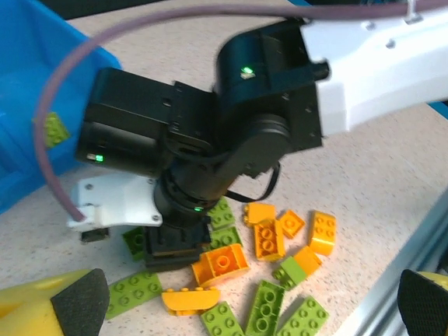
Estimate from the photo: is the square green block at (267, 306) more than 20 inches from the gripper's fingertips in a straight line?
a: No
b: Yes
a: No
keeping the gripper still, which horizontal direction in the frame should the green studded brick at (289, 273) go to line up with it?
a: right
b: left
b: left
